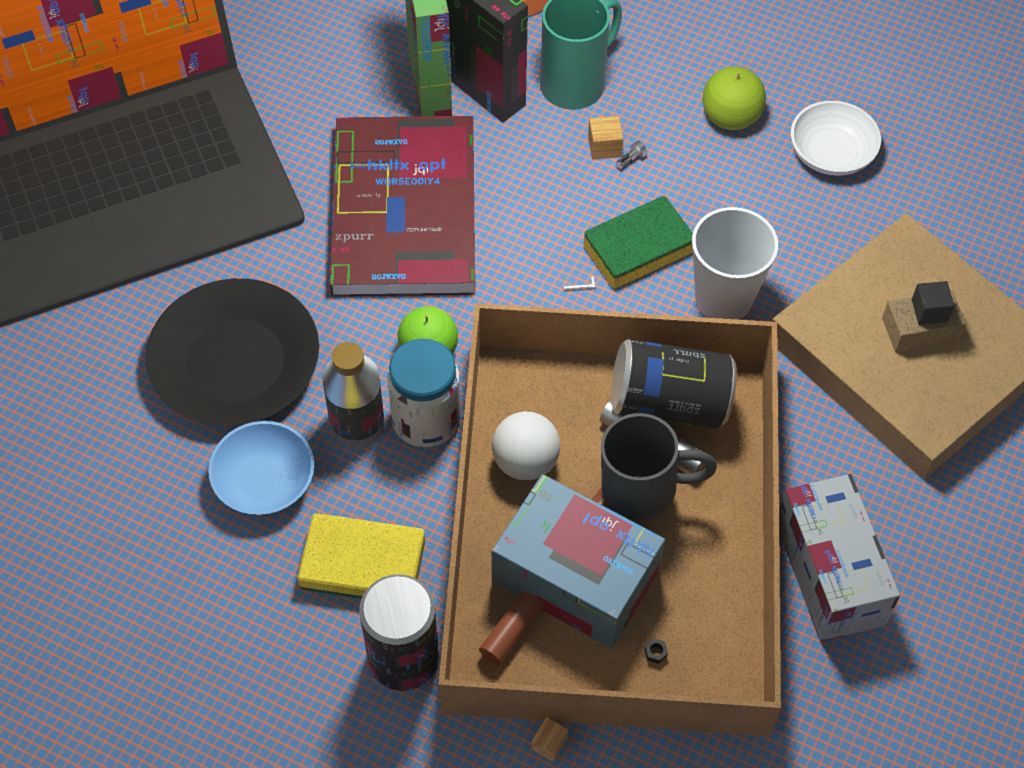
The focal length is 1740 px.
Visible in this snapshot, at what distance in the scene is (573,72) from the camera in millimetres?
1893

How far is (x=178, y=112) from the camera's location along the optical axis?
1.93 meters

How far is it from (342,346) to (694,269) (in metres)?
0.38

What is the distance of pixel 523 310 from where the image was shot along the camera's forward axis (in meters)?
1.72

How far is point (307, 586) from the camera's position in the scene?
1640 millimetres

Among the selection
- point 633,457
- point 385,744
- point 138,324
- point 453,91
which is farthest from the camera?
point 453,91

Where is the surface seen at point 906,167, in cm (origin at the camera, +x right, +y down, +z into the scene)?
(43.4, -23.8, 191.0)

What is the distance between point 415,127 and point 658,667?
66.4cm

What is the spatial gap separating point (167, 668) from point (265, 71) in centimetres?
71.9

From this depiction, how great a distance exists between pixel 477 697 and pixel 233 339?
47.9cm

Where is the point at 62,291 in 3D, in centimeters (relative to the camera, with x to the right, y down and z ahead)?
(-46.8, -9.6, 180.5)

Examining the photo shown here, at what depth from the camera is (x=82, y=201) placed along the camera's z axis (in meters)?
1.86

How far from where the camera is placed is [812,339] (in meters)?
1.75

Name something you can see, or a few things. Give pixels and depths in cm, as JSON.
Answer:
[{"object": "ball", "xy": [526, 445], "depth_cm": 165.6}, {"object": "bottle", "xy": [353, 396], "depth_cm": 164.6}]

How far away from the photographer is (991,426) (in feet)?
5.72

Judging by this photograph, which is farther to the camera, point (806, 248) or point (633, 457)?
point (806, 248)

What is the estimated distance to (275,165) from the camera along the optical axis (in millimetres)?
1890

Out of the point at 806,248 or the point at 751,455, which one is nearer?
the point at 751,455
